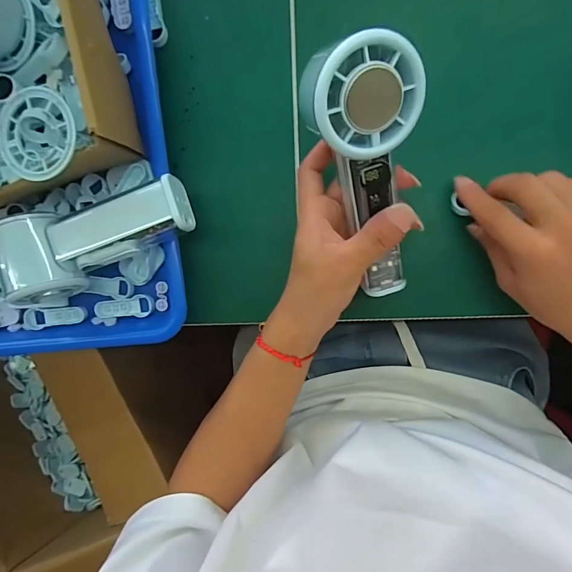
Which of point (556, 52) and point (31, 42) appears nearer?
point (31, 42)

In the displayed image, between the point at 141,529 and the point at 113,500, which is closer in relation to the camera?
the point at 141,529

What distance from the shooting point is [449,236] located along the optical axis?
324 mm

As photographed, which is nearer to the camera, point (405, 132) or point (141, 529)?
point (405, 132)

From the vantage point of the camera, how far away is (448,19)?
323 mm

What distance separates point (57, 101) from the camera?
9.58 inches

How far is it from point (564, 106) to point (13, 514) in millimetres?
947

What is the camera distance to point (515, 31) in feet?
1.01

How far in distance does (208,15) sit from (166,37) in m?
0.04

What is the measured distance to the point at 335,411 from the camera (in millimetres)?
355

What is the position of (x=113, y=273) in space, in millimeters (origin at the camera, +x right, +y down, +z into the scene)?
(-146, -10, 319)

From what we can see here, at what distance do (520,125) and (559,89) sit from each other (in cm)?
3.3

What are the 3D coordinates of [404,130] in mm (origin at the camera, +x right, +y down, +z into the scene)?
(63, -82, 210)

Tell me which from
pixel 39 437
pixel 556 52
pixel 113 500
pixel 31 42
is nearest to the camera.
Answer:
pixel 31 42

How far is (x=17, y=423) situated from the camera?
71.5 centimetres

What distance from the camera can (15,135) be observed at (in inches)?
9.77

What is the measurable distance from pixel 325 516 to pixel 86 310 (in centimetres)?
25.1

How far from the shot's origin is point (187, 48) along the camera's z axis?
312mm

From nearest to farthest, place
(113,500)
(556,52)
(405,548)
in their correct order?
1. (405,548)
2. (556,52)
3. (113,500)

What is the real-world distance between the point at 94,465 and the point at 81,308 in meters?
0.38

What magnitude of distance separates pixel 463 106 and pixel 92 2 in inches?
11.92

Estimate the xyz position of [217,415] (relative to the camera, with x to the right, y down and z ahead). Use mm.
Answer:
(-53, 101, 288)

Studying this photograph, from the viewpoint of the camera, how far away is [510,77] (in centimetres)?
32.2
